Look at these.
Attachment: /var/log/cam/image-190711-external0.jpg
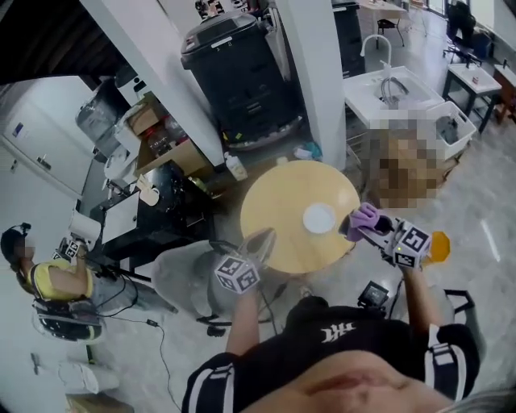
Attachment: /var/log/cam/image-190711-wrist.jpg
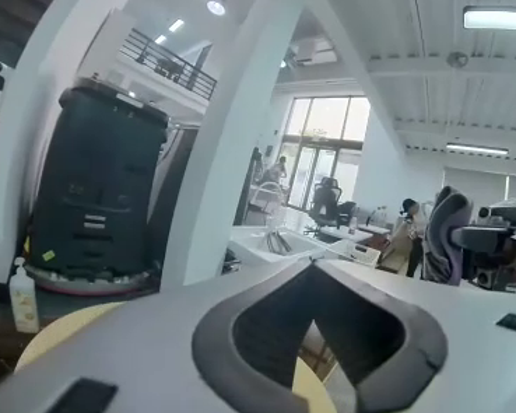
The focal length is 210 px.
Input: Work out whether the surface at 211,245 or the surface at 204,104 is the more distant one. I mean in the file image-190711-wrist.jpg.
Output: the surface at 204,104
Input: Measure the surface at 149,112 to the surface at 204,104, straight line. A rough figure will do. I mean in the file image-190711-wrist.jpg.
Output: 254 in
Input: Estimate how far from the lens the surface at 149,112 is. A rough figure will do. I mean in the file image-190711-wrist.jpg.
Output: 37 in
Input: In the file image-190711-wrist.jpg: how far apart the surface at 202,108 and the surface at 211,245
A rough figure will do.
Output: 261 in
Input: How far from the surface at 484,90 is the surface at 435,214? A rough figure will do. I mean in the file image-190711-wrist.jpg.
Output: 122 in
